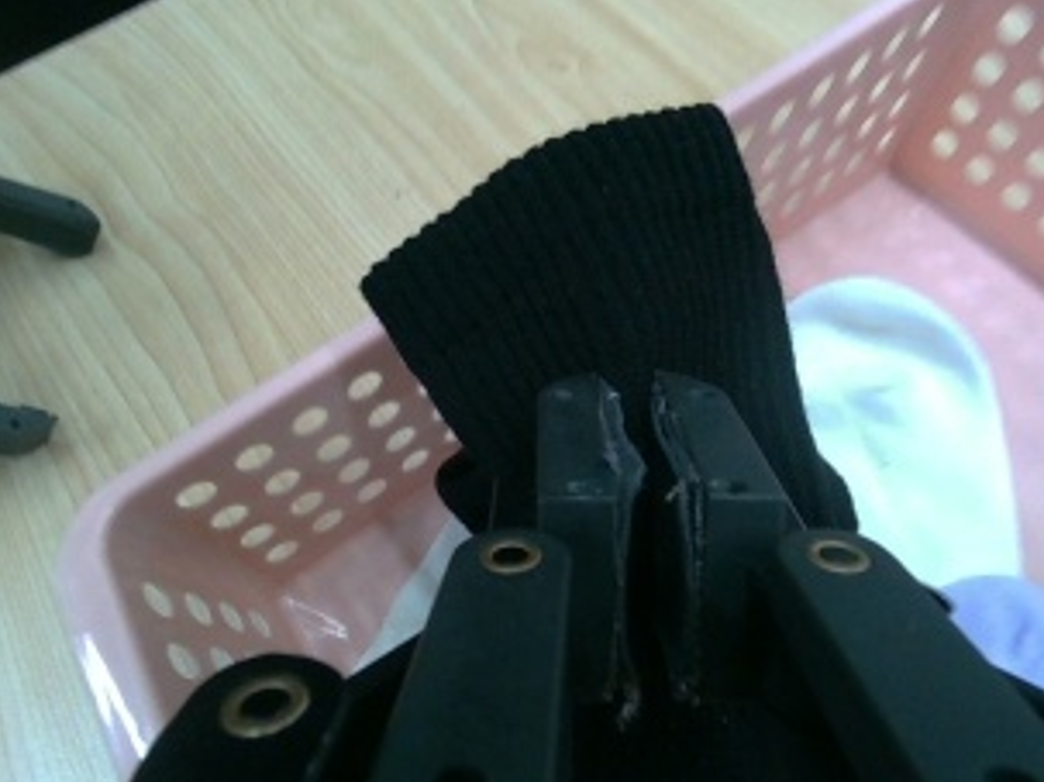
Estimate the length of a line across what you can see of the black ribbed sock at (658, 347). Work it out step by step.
Actual size ≈ 5.3 cm
Edges: (445, 414), (781, 309)
Size in the image = √((781 − 445)² + (414 − 309)²) = 352 px
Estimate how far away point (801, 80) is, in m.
0.201
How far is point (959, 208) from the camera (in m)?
0.263
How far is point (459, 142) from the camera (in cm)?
30.2
